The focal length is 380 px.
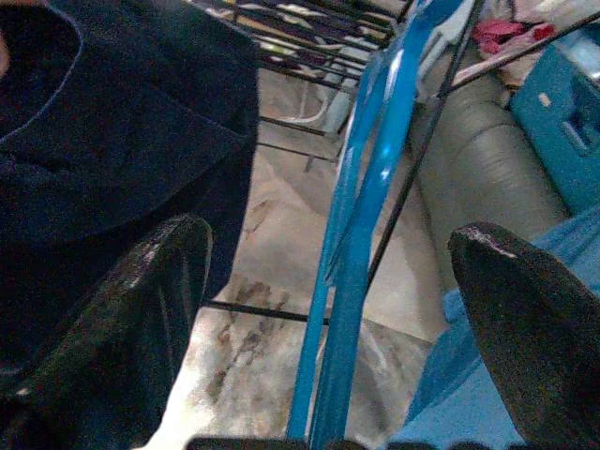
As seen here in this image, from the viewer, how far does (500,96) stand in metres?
1.062

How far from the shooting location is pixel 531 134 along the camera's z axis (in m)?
0.931

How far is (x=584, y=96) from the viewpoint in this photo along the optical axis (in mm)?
795

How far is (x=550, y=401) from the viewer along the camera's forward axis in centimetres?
6.6

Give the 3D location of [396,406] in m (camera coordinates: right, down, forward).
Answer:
(0.209, 0.405, 0.831)

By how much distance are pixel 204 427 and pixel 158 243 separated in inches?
28.96

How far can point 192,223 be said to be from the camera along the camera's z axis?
9.2cm

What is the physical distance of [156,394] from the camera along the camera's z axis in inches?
2.89

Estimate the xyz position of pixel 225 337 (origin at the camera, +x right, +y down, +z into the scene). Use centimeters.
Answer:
(-15.9, 25.0, 81.4)

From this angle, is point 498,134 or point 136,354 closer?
point 136,354

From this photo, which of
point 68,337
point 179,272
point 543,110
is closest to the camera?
point 68,337

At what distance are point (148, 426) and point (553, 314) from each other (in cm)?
7.6

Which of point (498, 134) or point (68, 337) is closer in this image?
point (68, 337)

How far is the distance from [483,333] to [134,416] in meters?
0.076

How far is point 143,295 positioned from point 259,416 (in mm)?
763

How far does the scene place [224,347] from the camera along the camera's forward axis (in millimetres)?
801

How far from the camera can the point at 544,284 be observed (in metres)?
0.069
